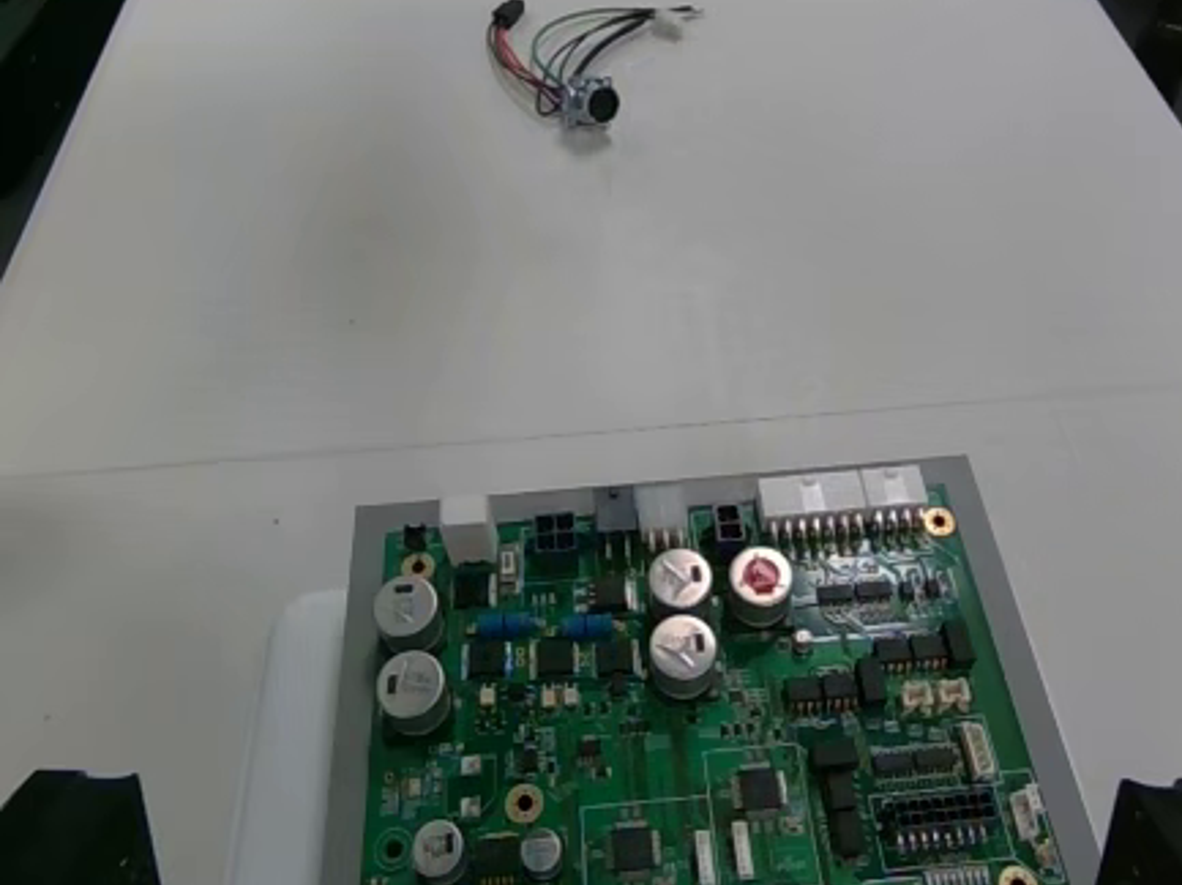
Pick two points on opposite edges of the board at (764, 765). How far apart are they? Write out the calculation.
Physical span ≈ 17.0 cm
Edge pixels: (366, 809), (1023, 738)
Span in pixels = √((1023 − 366)² + (809 − 738)²) = 661 px
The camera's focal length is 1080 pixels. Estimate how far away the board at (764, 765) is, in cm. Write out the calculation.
Depth = focal length × physical span / span in pixels = 1080 × 17.0 / 661 = 27.8 cm
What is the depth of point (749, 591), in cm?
29.2
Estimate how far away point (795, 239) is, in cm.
61.5
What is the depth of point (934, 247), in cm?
60.7
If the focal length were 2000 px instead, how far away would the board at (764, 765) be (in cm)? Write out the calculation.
Depth = focal length × physical span / span in pixels = 2000 × 17.0 / 661 = 51.4 cm
